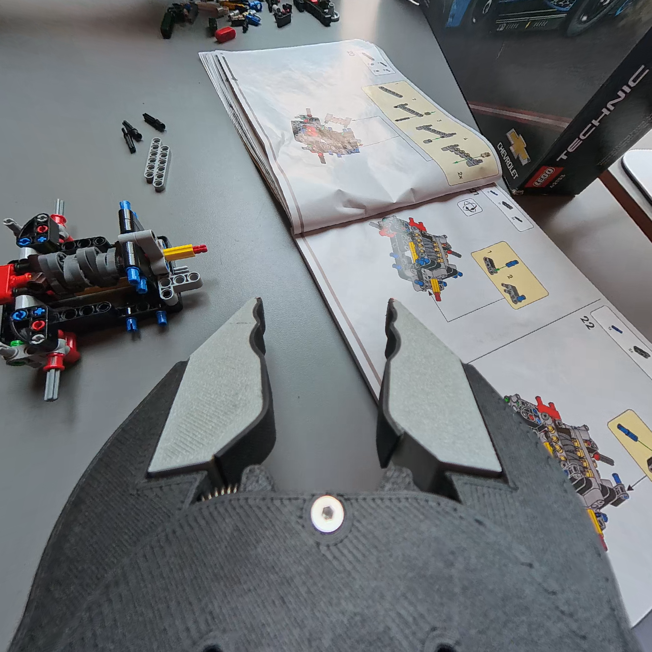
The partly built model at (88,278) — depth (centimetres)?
15.0 centimetres
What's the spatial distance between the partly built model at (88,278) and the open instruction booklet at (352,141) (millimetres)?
228 millimetres
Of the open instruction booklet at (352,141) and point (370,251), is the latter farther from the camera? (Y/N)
N
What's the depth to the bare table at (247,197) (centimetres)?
21.6 centimetres
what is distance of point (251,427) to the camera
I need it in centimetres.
6.9 centimetres
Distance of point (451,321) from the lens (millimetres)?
183 millimetres
